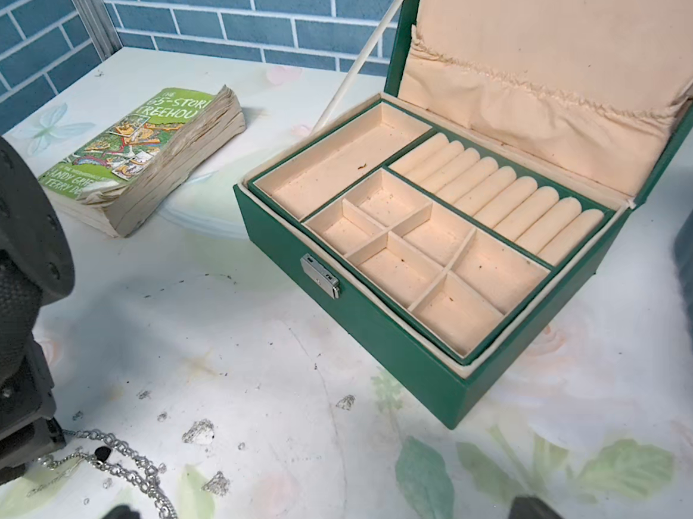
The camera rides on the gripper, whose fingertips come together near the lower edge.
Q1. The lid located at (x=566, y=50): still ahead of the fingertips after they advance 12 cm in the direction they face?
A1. Yes

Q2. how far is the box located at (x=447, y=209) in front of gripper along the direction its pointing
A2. 22.3 cm

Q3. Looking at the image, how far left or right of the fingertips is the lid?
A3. Right 17.7 cm

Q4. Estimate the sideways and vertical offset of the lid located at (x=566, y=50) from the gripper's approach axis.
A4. Right 17.7 cm, up 10.2 cm

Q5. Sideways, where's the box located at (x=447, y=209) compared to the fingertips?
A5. Right 9.3 cm

